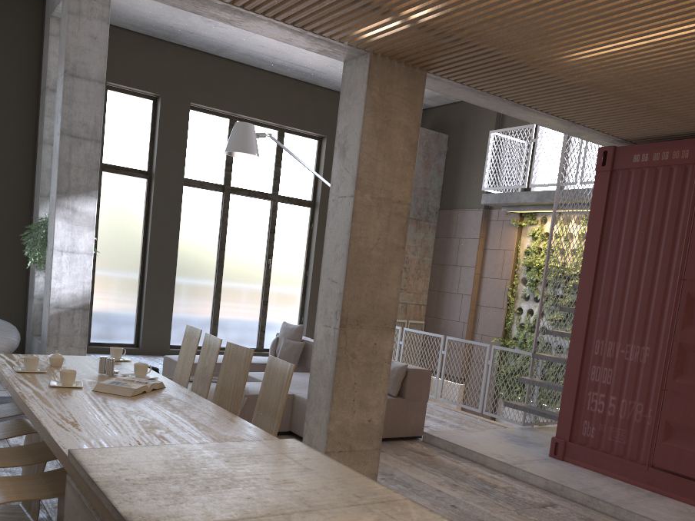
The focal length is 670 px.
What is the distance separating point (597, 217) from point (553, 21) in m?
3.02

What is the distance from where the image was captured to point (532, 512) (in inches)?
204

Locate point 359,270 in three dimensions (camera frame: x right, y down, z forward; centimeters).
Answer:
(9, 8, 498)

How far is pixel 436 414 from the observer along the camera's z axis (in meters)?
8.88

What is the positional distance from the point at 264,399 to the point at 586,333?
4.01 metres

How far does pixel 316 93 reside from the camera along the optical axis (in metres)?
13.0

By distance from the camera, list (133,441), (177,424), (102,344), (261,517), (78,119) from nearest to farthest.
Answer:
1. (261,517)
2. (133,441)
3. (177,424)
4. (78,119)
5. (102,344)

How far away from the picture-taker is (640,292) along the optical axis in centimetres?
625

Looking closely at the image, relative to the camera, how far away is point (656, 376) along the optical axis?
19.7 ft

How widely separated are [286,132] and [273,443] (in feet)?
34.2

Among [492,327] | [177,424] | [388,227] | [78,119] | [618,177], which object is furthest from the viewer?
[492,327]

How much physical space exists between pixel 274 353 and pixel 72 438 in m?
6.37

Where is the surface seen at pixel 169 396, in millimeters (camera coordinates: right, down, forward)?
(-1049, 795, 3881)

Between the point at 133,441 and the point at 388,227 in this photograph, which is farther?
the point at 388,227

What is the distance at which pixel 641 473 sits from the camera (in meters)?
5.94

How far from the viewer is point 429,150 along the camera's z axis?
12.9 m

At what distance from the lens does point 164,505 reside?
2.02 meters

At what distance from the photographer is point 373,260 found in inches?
199

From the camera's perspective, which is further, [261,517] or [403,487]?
[403,487]

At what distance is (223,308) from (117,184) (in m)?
2.80

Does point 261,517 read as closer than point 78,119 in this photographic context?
Yes

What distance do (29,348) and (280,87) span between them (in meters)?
6.25

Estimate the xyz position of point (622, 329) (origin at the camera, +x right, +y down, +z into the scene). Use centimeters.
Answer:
(257, 65, 634)
